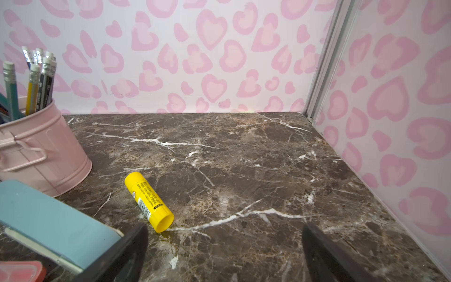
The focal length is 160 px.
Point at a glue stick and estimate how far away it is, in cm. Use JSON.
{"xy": [148, 201], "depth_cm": 20.6}
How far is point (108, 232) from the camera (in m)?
0.160
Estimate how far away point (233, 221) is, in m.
0.214
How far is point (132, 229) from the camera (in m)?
0.086
